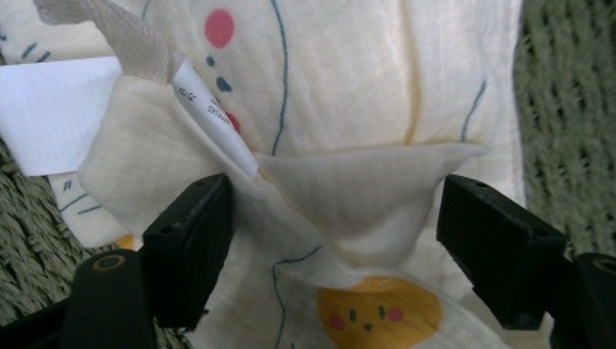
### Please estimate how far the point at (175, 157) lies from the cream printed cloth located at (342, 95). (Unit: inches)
about 2 inches

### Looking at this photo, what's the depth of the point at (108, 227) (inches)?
about 4 inches

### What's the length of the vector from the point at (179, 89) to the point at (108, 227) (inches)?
about 2 inches

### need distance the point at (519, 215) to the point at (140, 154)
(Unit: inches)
about 4 inches

